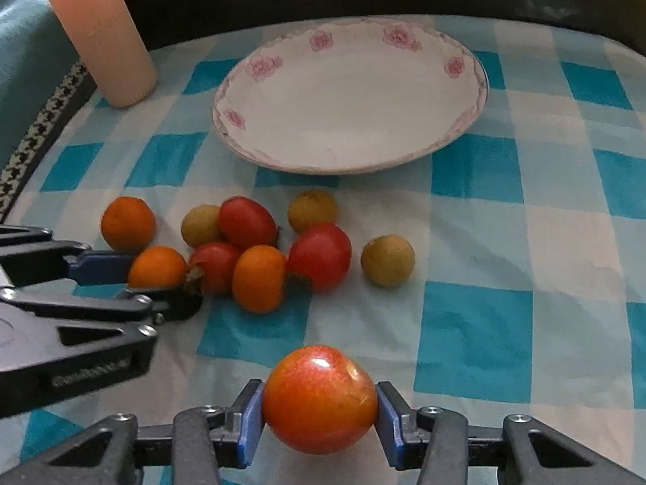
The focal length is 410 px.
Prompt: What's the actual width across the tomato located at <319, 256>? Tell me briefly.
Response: About 29 millimetres, judging by the image.

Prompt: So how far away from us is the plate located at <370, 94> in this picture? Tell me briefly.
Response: 259 millimetres from the camera.

